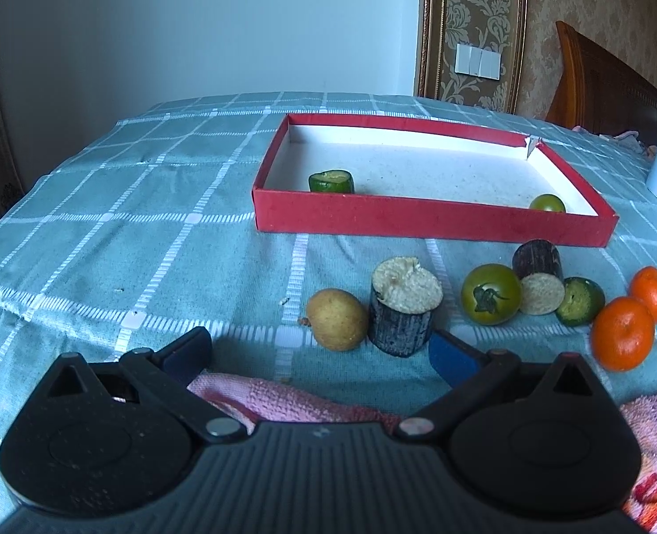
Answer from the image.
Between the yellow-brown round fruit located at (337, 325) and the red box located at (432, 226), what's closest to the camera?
The yellow-brown round fruit is closer.
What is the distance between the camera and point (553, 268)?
Roughly 0.156 m.
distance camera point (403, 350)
Approximately 0.149 m.
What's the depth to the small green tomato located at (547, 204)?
0.218 m.
